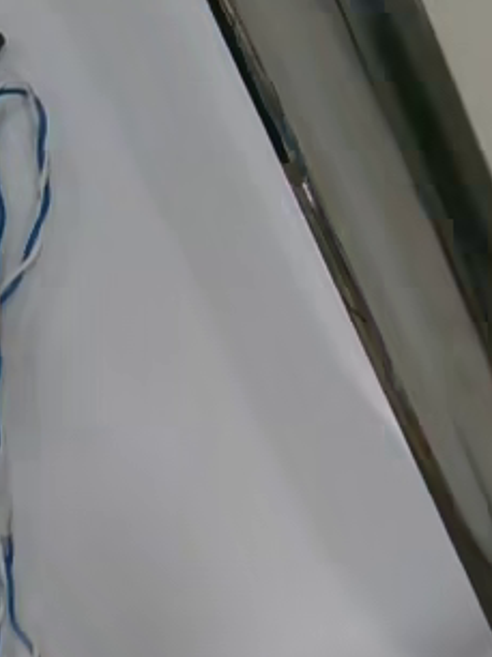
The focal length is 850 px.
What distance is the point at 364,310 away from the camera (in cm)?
17.3

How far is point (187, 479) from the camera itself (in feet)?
0.566

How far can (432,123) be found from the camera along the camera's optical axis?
144 mm

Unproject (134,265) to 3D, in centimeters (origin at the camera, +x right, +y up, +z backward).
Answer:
(-2.2, 1.2, -16.7)

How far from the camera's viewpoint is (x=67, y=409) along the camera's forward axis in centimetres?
16.8

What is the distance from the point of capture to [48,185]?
6.42 inches

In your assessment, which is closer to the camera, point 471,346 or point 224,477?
point 471,346

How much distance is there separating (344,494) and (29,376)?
6.9 cm

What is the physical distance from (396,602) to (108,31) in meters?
0.129

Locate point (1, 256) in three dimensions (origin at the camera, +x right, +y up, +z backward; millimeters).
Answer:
(-48, 14, -163)

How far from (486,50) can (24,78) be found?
89mm

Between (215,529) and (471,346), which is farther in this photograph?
(215,529)

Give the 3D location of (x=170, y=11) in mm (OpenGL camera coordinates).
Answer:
(-15, 58, -164)

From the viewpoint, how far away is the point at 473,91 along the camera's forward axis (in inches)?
6.96

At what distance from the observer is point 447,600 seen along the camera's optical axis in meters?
0.183

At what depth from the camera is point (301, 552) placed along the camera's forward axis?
0.178m

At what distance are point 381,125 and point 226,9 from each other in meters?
0.041

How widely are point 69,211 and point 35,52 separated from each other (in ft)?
0.097

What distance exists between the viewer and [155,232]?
167 millimetres

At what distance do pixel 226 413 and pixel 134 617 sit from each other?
4.8 cm
